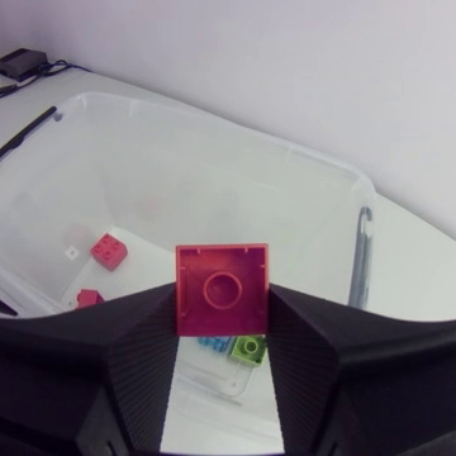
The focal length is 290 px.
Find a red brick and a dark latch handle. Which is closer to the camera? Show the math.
Red brick: pixel (221, 285), depth ~ 9.8 cm
Dark latch handle: pixel (361, 259), depth ~ 16.9 cm
Compare the depths: 9.8 < 16.9
Answer: red brick
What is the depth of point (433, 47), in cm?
26.2
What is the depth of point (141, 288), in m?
0.311
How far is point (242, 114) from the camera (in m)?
0.527
